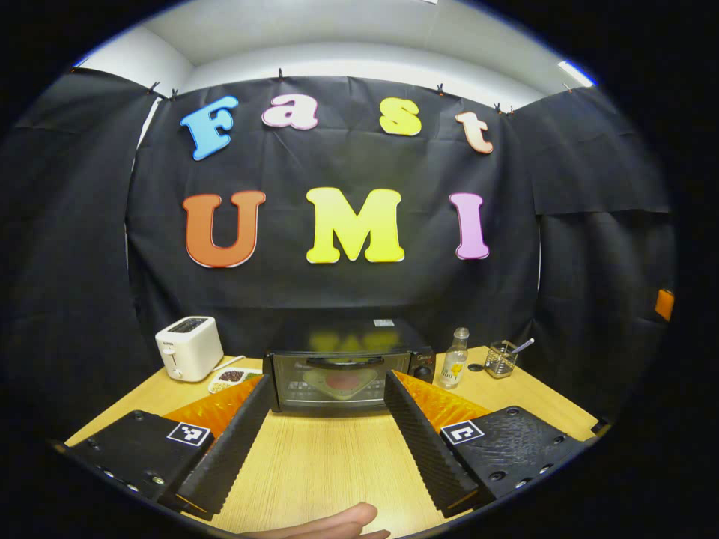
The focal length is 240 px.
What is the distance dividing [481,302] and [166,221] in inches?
51.23

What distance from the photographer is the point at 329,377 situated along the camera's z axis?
434 millimetres

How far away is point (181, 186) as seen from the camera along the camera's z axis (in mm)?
662

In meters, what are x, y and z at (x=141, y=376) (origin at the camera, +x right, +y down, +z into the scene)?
(-0.850, 0.492, 0.550)

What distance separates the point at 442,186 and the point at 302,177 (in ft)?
1.755

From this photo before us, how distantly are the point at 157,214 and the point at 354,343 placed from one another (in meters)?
0.855

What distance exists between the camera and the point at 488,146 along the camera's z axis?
875 millimetres

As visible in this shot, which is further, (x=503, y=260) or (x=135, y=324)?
(x=503, y=260)

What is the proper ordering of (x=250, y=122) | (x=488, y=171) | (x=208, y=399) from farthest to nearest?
(x=488, y=171) → (x=250, y=122) → (x=208, y=399)

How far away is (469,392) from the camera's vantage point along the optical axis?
52.3 cm

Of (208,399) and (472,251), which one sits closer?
(208,399)

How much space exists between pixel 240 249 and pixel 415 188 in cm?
69.1

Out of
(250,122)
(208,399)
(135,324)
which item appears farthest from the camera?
(250,122)

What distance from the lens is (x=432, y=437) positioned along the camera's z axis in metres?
0.067

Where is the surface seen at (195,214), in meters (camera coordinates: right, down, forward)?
(-0.578, -0.232, 0.691)

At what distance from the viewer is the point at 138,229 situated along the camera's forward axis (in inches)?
23.37

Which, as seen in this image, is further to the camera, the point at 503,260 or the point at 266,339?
the point at 503,260

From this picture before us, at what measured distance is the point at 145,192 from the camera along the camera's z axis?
1.956 ft

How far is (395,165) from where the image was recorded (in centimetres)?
84.5

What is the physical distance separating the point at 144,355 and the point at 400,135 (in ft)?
4.830

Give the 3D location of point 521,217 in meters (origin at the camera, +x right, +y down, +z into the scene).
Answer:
(0.775, -0.278, 0.917)

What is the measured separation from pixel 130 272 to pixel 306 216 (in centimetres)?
73.0

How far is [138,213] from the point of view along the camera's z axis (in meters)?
0.589
